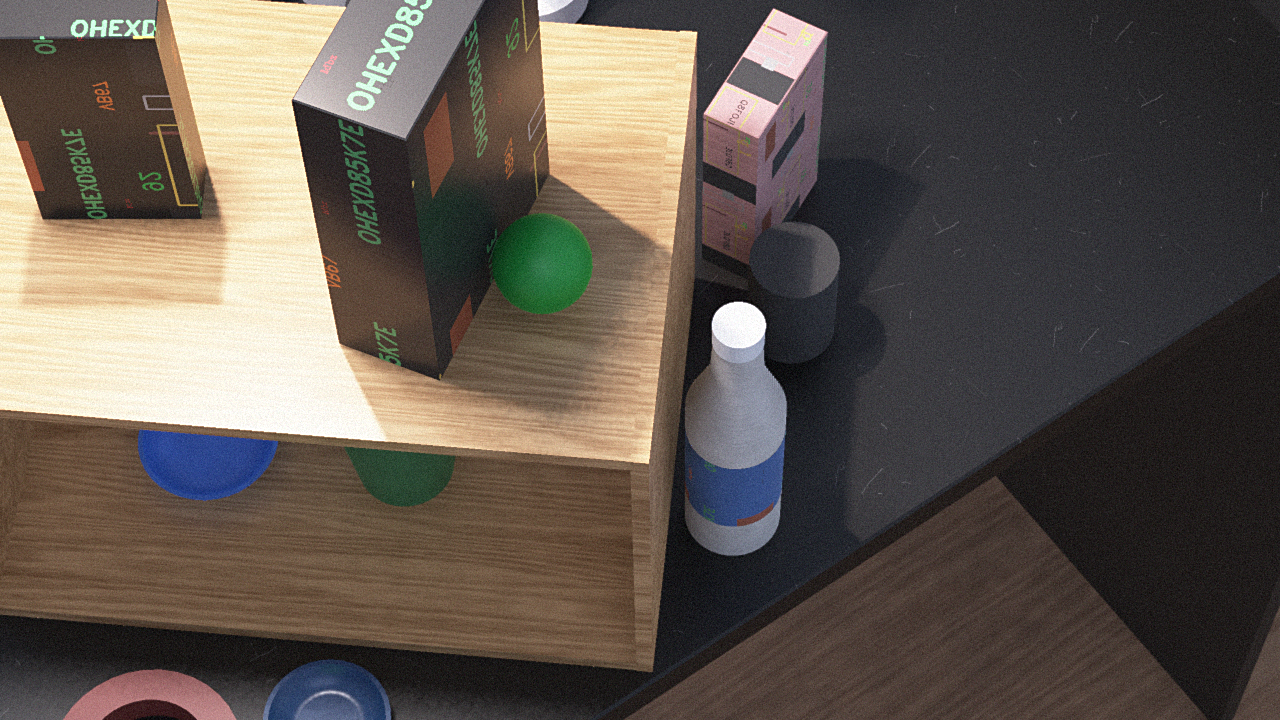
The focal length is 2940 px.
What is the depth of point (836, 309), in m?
1.93
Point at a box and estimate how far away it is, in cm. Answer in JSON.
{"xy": [762, 139], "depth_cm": 180.6}
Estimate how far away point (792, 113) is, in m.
1.84
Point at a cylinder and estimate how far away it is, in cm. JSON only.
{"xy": [794, 289], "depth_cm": 184.2}
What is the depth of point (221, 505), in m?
1.85
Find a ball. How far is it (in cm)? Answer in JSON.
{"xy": [542, 263], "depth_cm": 157.1}
